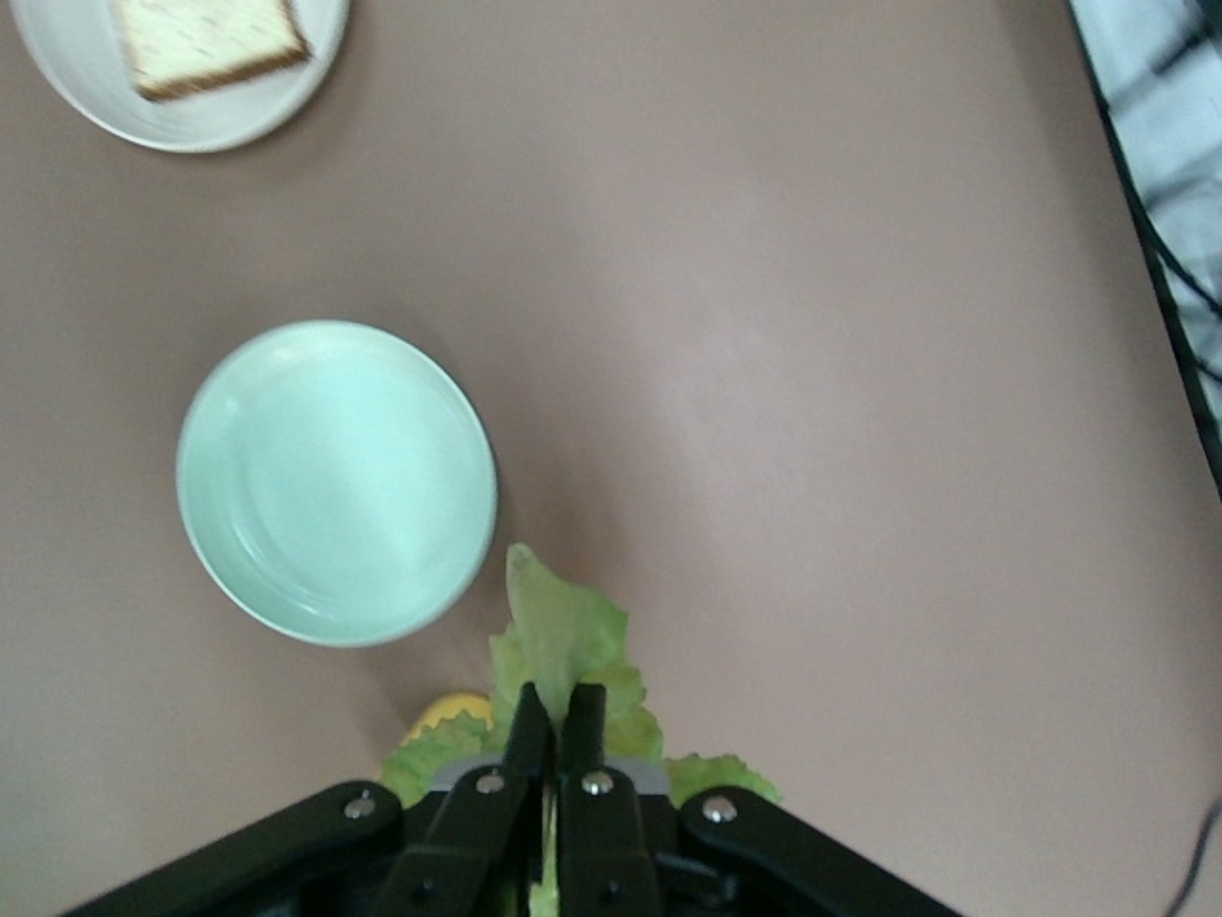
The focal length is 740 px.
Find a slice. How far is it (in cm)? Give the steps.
Location: (188, 46)
Opposite edges: (125, 50), (308, 50)
Span in the image = 308 - 125 = 183 px
Actual span ≈ 11.4 cm
Depth = focal length × actual span / span in the image = 740 × 11.4 / 183 = 46.1 cm
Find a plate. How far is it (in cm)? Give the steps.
Location: (337, 472)
Opposite edges: (337, 321), (337, 644)
Span in the image = 644 - 321 = 323 px
Actual span ≈ 19.9 cm
Depth = focal length × actual span / span in the image = 740 × 19.9 / 323 = 45.6 cm
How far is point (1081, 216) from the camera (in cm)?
43.5
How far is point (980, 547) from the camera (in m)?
0.457
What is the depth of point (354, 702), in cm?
48.8
